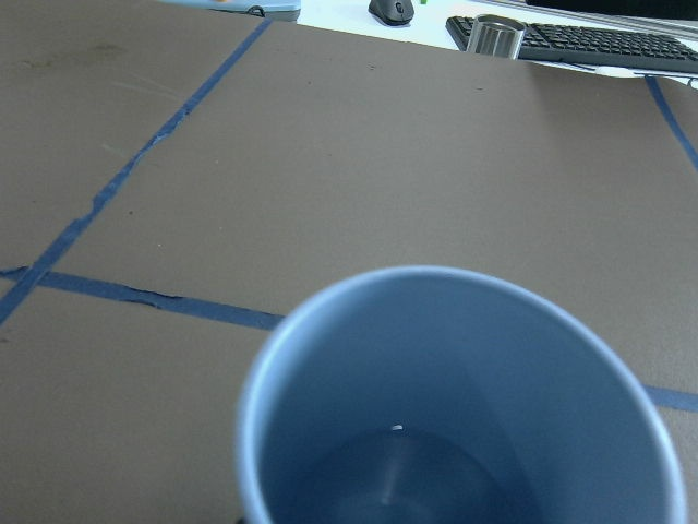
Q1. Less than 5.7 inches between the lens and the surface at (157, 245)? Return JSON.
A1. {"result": false}

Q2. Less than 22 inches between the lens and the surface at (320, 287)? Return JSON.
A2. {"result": true}

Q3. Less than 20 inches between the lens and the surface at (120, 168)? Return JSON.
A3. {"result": true}

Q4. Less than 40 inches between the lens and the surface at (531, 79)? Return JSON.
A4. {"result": true}

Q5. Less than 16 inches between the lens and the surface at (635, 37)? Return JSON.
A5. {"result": false}

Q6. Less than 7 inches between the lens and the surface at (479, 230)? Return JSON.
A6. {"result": false}

